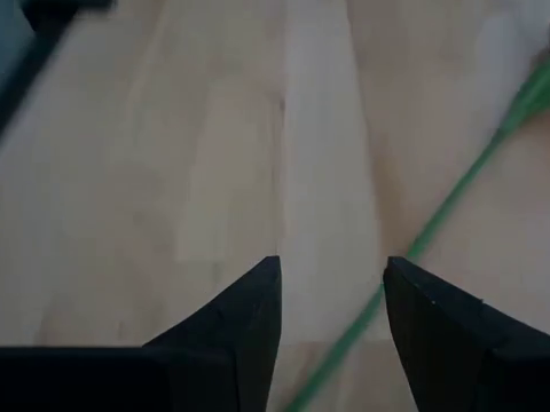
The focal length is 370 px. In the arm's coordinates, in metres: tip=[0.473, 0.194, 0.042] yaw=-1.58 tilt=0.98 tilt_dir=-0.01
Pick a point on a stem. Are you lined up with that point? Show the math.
Stem: pixel (448, 206)
Where the gripper would land if lowered vertically: (327, 324)
Error right in the picture ≈ 0.062 m
Error up in the picture ≈ 0.060 m
Picture right, in the arm's axes = (cos(yaw), sin(yaw)) = (cos(-1.58), sin(-1.58)) = (-0.009, -1.000)
Picture up, in the arm's axes = (-sin(yaw), cos(yaw)) = (1.000, -0.009)
Move = error right * picture right + error up * picture up = 0.062 * (-0.009, -1.000) + 0.060 * (1.000, -0.009) = (0.059, -0.063) m
Target = tip + move = (0.473, 0.194) + (0.059, -0.063) = (0.532, 0.131) m
Distance to move = sqrt(0.059^2 + (-0.063)^2) = 0.086 m
Lined up (within 0.02 m)? 0.086 >= 0.02, so no
